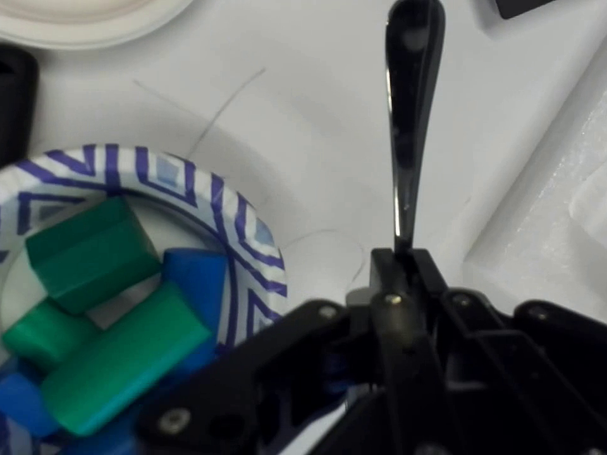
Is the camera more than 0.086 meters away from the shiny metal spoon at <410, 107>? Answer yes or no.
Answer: yes
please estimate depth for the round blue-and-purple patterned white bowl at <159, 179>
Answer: 0.200 meters
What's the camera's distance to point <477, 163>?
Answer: 0.281 meters
